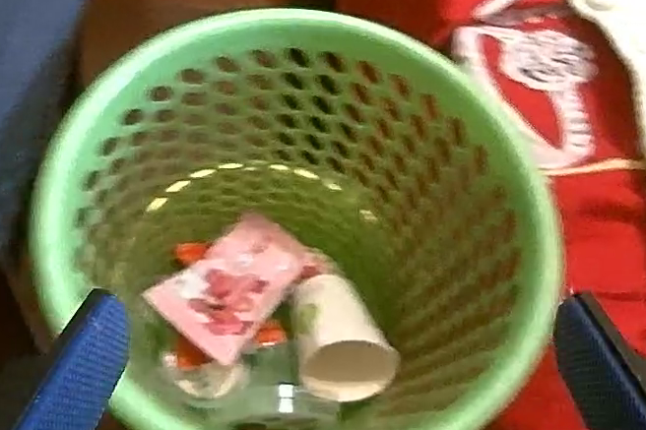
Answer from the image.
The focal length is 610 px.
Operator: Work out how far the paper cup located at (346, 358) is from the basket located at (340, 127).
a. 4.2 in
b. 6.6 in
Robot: b
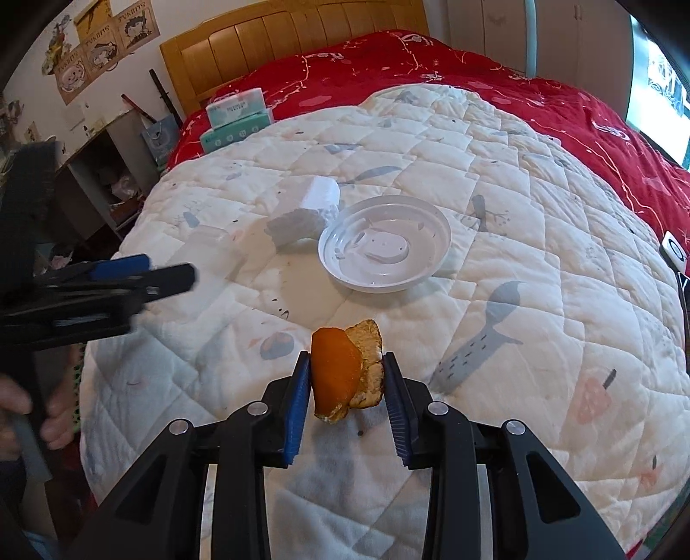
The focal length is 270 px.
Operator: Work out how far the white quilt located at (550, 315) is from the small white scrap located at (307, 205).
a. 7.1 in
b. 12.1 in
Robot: a
